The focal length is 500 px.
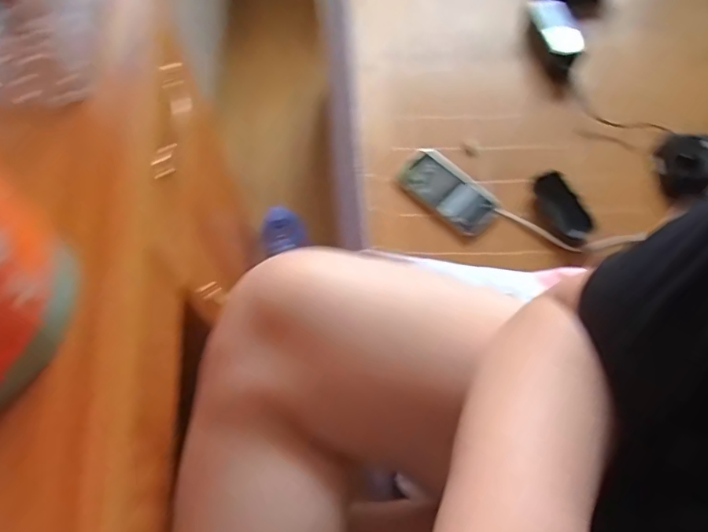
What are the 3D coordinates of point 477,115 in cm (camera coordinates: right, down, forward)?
(19.6, -24.0, 79.0)

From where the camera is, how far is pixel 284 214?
3.095ft

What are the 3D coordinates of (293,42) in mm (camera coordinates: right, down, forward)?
(-148, -541, 1200)

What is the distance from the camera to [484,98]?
789 mm

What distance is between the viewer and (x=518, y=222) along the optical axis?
70.8 centimetres

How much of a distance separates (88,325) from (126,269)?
64mm

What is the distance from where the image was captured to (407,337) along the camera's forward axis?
14.85 inches

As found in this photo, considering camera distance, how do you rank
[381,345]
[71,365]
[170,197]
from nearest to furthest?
[71,365] → [381,345] → [170,197]

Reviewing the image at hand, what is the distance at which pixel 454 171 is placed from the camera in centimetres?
73.9

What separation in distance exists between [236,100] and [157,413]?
97.2 centimetres

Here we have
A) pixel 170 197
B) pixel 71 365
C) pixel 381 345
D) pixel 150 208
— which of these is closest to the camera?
pixel 71 365

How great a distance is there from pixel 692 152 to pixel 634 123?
0.406 ft

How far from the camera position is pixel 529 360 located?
0.938 ft

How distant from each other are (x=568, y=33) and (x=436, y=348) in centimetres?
66.5

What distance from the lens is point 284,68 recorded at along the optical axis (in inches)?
47.44

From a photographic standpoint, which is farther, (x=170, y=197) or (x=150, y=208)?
(x=170, y=197)

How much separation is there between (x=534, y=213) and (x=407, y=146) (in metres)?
0.218

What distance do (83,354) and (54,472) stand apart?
66 millimetres

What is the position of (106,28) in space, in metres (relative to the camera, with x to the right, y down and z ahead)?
(-0.212, -0.203, 0.424)

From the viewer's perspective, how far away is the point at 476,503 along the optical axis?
0.669 ft

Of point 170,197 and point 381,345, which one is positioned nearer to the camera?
point 381,345

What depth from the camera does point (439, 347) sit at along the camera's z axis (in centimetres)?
38.2

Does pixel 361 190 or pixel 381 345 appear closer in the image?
pixel 381 345
